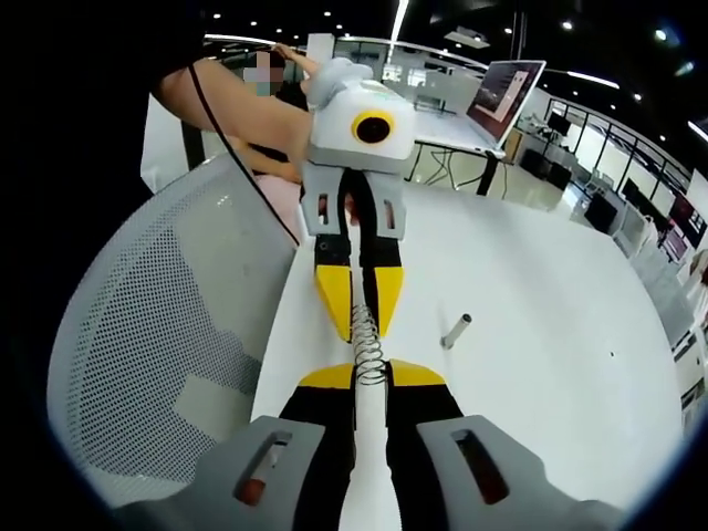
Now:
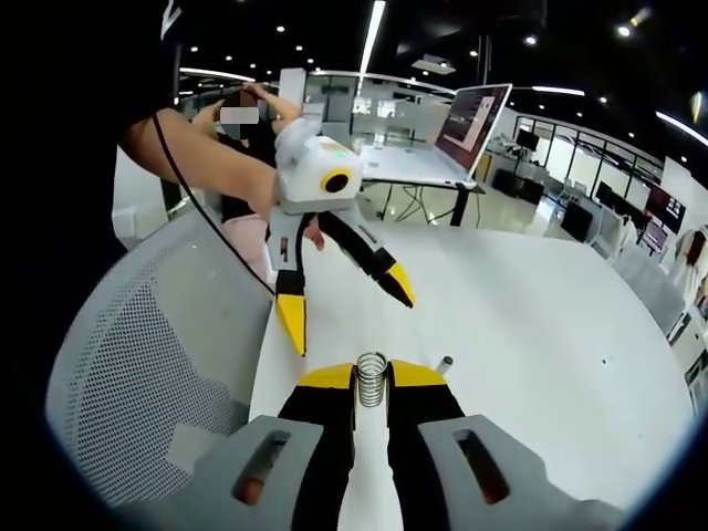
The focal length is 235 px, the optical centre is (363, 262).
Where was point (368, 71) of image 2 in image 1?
[400, 39]
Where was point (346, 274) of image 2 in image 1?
hidden
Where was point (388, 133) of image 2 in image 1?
[418, 102]
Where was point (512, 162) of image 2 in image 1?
[542, 143]
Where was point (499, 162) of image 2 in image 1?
[529, 141]
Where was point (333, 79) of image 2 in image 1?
[363, 45]
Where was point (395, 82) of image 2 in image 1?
[427, 52]
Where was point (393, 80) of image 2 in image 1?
[425, 50]
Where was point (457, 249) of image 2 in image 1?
[483, 217]
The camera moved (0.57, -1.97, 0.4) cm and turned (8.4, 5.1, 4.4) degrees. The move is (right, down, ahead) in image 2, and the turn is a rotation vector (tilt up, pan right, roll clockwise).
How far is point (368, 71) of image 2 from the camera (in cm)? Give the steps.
Same point in image 1: (400, 39)
Lens distortion: too large to triangulate
Depth ≈ 392.7 cm
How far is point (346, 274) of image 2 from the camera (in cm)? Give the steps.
Same point in image 1: hidden, so can't triangulate
Depth ≈ 40.2 cm
